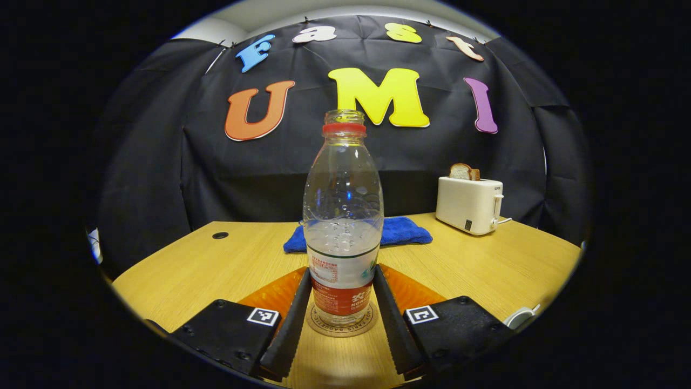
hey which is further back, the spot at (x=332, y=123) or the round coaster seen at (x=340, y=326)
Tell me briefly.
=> Looks like the round coaster seen at (x=340, y=326).
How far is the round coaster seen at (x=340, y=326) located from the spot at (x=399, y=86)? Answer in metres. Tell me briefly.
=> approx 0.679 meters
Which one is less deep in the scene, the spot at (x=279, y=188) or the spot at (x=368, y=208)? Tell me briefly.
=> The spot at (x=368, y=208) is in front.
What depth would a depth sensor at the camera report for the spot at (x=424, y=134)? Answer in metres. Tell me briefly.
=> 0.475 meters from the camera.
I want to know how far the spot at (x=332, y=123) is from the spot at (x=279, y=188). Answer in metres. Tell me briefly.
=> My estimate is 0.435 meters.
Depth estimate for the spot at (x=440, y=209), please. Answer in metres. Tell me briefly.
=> 0.450 meters from the camera.
